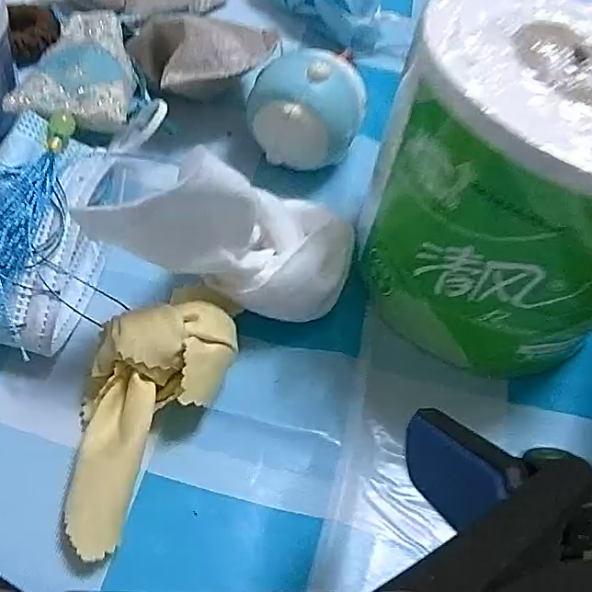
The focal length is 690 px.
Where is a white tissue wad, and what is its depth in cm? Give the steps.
Location: (267, 237)
Edges: (194, 275), (243, 176)
Apparent size = sqrt((243 - 194)^2 + (275 - 176)^2) = 110 px
Real size: about 3.2 cm
Depth = focal length * real size / apparent size = 690 * 3.2 / 110 = 20.1 cm
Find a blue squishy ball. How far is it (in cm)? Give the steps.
Location: (304, 104)
Edges: (288, 169), (320, 50)
Apparent size = sqrt((320 - 288)^2 + (169 - 50)^2) = 123 px
Real size: about 4.7 cm
Depth = focal length * real size / apparent size = 690 * 4.7 / 123 = 26.4 cm
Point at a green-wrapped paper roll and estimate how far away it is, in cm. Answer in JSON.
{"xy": [534, 173], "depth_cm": 15.0}
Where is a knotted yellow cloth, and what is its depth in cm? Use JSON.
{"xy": [153, 370], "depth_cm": 19.5}
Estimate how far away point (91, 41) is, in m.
0.268
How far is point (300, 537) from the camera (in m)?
0.182
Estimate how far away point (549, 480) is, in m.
0.086
